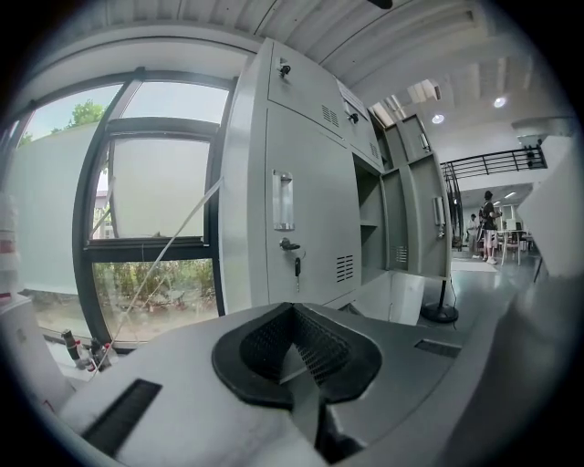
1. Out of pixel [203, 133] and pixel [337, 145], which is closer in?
Pixel [337, 145] is closer to the camera.
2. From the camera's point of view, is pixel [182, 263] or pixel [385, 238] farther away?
The more distant is pixel [182, 263].
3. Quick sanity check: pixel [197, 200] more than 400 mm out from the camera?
Yes
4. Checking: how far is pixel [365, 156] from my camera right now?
I'd estimate 440 mm.
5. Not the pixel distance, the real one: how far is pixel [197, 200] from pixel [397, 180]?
Roughly 1097 mm in a straight line.
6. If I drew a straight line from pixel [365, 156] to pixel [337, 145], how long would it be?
Looks like 180 mm.
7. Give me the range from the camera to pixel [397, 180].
458 mm, roughly.
